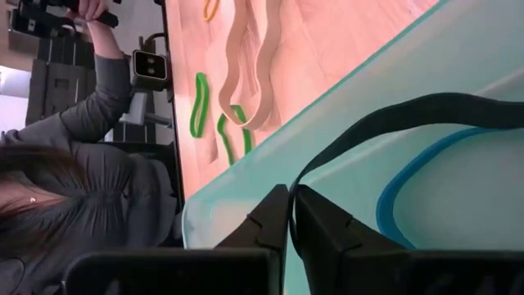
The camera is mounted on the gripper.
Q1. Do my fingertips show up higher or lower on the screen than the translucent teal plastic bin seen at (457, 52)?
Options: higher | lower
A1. lower

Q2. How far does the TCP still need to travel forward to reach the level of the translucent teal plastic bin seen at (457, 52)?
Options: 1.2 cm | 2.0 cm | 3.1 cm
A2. 3.1 cm

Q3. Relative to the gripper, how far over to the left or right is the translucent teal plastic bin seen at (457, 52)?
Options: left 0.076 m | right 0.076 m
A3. right 0.076 m

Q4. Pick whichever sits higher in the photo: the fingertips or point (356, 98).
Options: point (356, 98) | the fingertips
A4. point (356, 98)

